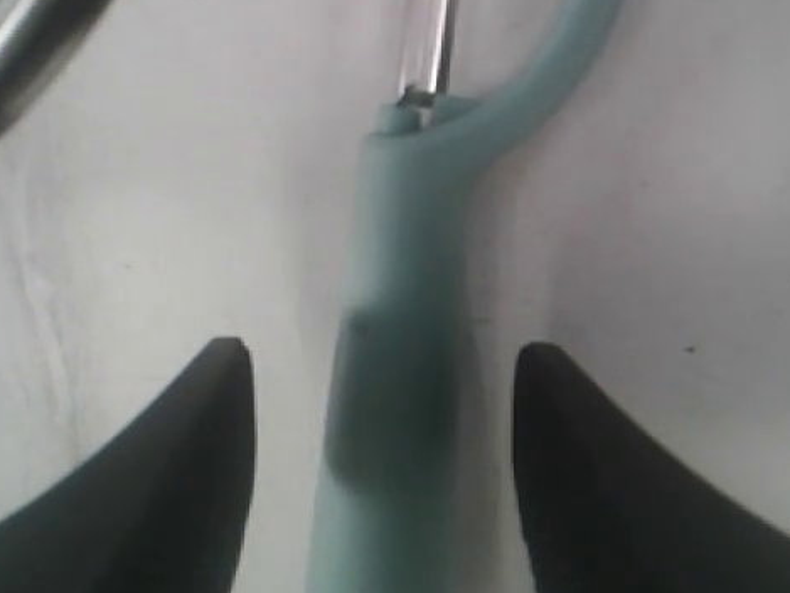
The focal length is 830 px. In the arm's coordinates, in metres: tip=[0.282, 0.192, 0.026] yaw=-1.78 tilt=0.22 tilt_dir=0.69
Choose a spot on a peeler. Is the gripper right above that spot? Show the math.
Peeler: pixel (398, 307)
Spot straight below the gripper: (391, 417)
Error right in the image ≈ 0.000 m
Error up in the image ≈ 0.015 m
Image right, in the arm's axes = (cos(yaw), sin(yaw)) = (cos(-1.78), sin(-1.78)) = (-0.208, -0.978)
Image up, in the arm's axes = (-sin(yaw), cos(yaw)) = (0.978, -0.208)
Move = error right * image right + error up * image up = 0.000 * (-0.208, -0.978) + 0.015 * (0.978, -0.208) = (0.015, -0.003) m
New position = tip + move = (0.282, 0.192) + (0.015, -0.003) = (0.297, 0.189) m
Distance to move = sqrt(0.015^2 + (-0.003)^2) = 0.015 m
Lined up (within 0.02 m)? 0.015 < 0.02, so yes
